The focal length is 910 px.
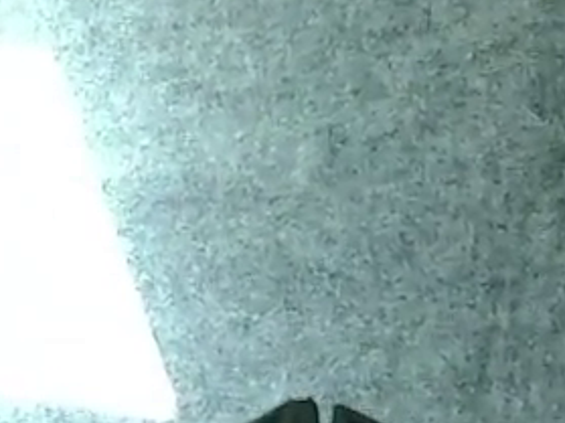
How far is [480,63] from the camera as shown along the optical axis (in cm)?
29.0

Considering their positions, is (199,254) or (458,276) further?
(199,254)

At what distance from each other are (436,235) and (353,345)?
0.143ft

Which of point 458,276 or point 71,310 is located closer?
point 458,276

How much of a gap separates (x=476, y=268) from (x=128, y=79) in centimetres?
14.0

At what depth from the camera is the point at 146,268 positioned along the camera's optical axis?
1.038ft

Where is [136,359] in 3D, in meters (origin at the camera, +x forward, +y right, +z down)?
(0.312, -0.049, 0.050)

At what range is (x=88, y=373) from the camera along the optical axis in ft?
1.039

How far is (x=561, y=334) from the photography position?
26.7 centimetres

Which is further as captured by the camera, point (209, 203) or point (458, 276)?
point (209, 203)

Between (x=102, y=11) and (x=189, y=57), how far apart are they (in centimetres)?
3.9

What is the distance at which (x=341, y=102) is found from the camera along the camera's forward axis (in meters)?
0.304

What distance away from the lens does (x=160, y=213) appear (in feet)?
1.044

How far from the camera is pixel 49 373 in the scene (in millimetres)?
322

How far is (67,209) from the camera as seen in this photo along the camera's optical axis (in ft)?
1.084

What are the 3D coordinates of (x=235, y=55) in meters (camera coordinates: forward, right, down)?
(0.320, -0.016, -0.053)

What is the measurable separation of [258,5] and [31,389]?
6.04 inches

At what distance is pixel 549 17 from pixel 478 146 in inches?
1.82

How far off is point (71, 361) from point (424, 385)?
12.3cm

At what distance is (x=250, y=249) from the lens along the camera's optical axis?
305 millimetres

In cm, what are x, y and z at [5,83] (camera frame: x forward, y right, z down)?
(34.8, -10.0, -4.6)
